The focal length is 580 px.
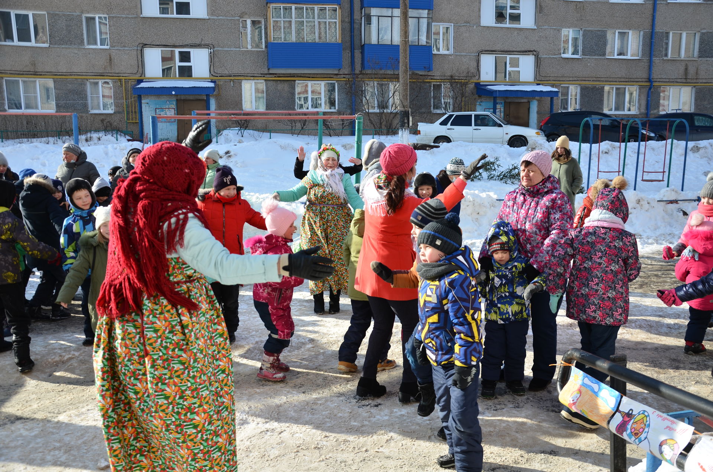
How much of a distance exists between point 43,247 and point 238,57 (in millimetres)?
22200

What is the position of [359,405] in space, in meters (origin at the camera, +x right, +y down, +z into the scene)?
(0.02, 1.18, 4.04)

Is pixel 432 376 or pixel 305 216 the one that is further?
pixel 305 216

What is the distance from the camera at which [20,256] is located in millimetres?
4965

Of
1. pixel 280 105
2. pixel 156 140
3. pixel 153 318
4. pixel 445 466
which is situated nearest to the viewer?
pixel 153 318

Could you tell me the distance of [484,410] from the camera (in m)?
3.95

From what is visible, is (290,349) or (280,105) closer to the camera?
(290,349)

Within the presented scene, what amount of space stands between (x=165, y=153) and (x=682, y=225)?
1002cm

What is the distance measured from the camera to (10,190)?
4.76 meters

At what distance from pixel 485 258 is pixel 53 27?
25914 millimetres

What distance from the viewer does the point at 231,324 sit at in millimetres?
5238

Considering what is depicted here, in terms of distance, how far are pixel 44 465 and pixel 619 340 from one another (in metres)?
4.57

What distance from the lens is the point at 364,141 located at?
80.0 feet

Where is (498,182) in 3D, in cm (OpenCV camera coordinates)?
(308, -116, 1266)

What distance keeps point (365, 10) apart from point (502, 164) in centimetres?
1333

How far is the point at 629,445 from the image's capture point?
3.46m

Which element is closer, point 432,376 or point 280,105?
point 432,376

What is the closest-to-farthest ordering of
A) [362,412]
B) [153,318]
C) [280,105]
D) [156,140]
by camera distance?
[153,318], [362,412], [156,140], [280,105]

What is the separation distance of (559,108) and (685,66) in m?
6.93

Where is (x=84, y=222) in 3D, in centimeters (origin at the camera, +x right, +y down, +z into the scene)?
(-244, -12, 522)

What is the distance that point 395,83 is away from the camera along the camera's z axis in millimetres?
25438

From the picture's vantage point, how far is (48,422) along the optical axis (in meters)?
3.85

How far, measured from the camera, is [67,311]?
6211 mm
